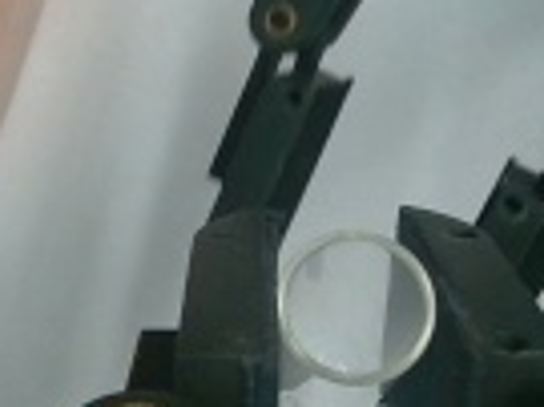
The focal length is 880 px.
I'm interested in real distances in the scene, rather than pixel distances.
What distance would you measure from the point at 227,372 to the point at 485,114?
26.5 cm

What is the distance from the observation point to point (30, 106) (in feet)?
1.005

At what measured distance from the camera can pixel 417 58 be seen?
329 mm

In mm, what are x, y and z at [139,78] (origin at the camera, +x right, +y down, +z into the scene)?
(-48, -45, 315)

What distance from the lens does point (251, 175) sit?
0.145 meters

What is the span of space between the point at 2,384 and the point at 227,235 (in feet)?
0.616

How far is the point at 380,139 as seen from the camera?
1.035 feet

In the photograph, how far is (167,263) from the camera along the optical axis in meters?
0.290

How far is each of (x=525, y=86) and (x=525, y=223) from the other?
0.206 meters

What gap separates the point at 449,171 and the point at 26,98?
0.152m

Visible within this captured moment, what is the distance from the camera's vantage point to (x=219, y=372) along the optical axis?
3.01 inches

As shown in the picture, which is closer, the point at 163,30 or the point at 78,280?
the point at 78,280

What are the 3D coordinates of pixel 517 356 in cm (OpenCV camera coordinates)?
(2.1, 1.3, 7.6)

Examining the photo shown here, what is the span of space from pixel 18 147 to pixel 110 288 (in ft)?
0.198

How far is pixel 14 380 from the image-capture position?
0.270m

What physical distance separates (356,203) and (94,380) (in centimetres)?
10.7

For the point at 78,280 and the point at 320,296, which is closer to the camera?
the point at 320,296

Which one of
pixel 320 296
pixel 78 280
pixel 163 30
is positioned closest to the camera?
pixel 320 296

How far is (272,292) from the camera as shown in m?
0.089

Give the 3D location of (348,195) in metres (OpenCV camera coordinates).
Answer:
(0.026, -0.003, 0.306)

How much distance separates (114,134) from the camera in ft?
1.002

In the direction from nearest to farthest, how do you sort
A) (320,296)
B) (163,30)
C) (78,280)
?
(320,296)
(78,280)
(163,30)
